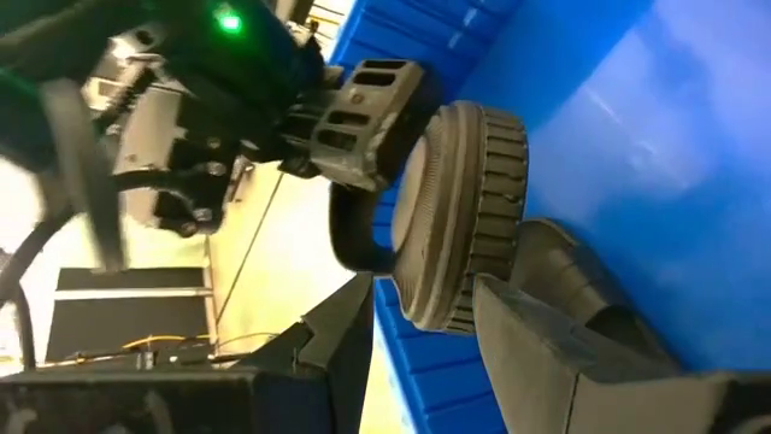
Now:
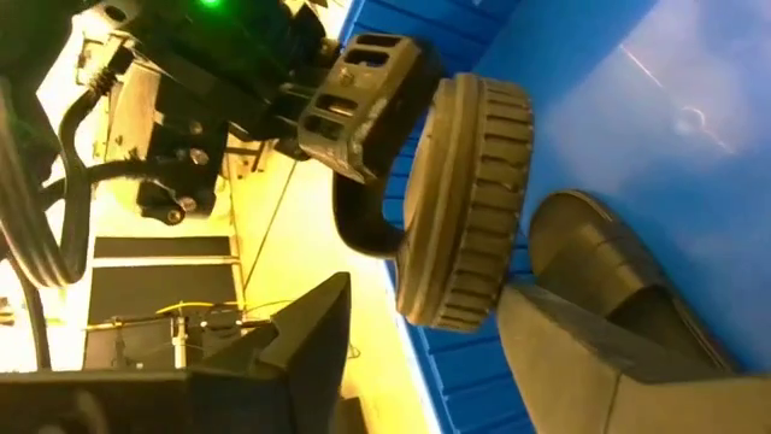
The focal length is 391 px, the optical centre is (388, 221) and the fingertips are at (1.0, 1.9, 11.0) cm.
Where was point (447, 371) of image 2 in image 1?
[428, 391]
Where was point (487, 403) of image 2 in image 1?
[464, 421]
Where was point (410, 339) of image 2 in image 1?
[391, 359]
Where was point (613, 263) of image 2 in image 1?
[580, 283]
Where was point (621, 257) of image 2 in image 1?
[586, 278]
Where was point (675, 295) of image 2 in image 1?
[637, 316]
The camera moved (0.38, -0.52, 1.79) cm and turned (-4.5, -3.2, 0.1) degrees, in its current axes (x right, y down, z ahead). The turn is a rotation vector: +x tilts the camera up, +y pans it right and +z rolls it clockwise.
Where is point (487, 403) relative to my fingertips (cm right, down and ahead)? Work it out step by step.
In image 1: (464, 421)
Lens distortion: small
Corrected for the turn = (464, 421) rotated by (4.5, 3.2, -0.1) degrees = (484, 386)
Shift in y = 386 - 403 = -17 px
Pixels from centre = 386 - 221 = 165 px
Depth = (focal length * move down - pixels from centre * move ahead) / shift = (391 * (-0.52) - 165 * 1.79) / (-17) = (-203.32 - 295.35) / (-17) = -498.67 / (-17) = 29.3 cm
Right of the camera ≈ 7.4 cm
Down from the camera ≈ 13.8 cm
From the fingertips = (right, down, depth) - fingertips = (7.4, 13.8, 29.3) - (1.0, 1.9, 11.0) = (6.4, 11.9, 18.3) cm
Between the fingers? no
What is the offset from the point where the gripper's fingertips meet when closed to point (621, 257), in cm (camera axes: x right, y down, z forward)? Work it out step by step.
In image 1: (586, 278)
Lens distortion: small
Corrected for the turn = (586, 278) rotated by (4.5, 3.2, -0.1) degrees = (613, 248)
Shift in y = 248 - 257 = -9 px, too small to triangulate
Depth by eye ≈ 30.6 cm
Right of the camera = (x - centre x) * depth / focal length = (621 - 388) * 30.6 / 391 = 18.2 cm
Down from the camera = (y - centre y) * depth / focal length = (257 - 221) * 30.6 / 391 = 2.8 cm
From the fingertips = (right, down, depth) - fingertips = (18.2, 2.8, 30.6) - (1.0, 1.9, 11.0) = (17.2, 0.9, 19.6) cm
Between the fingers? no
